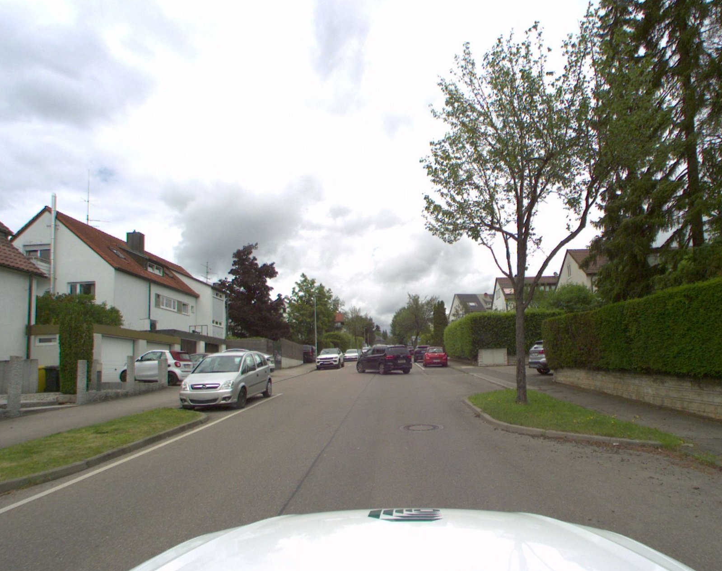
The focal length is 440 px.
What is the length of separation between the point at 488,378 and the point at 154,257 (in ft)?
116

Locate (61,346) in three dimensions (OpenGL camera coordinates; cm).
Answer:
(-1022, -215, -1590)

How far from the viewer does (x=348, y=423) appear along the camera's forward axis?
8.85m

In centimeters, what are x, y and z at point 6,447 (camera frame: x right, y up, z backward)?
(-588, -269, -756)

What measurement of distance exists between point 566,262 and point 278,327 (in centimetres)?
3256

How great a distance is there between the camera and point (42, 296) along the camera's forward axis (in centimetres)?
2504

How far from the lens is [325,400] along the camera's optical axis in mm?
12941

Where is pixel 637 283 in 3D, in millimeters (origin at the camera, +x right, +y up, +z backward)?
(8032, 69, -12141)

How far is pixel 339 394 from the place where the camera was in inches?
575

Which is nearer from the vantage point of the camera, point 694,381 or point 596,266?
point 694,381

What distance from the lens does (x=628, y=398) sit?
33.0 feet

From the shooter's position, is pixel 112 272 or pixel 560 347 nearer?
pixel 560 347

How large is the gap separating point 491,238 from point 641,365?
15.3 ft

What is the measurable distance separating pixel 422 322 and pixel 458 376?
45.5m

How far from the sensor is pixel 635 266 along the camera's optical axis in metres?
12.9

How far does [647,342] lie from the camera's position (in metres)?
8.82

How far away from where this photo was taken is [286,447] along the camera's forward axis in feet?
22.6

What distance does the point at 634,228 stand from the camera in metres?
11.8

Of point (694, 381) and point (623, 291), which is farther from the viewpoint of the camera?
point (623, 291)

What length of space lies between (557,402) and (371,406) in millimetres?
4625

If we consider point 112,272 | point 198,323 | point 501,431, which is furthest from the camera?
point 198,323

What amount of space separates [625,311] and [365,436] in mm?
6783

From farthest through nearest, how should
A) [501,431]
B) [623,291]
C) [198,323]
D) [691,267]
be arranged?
[198,323]
[623,291]
[691,267]
[501,431]
